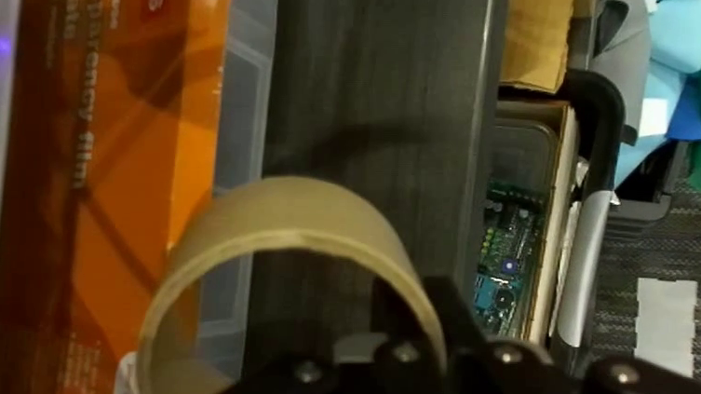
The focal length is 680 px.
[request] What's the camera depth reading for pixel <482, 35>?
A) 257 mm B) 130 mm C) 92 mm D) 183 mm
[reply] A
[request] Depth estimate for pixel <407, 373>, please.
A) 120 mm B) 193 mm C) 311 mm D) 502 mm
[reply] A
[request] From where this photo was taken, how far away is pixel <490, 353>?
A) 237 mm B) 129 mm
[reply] B
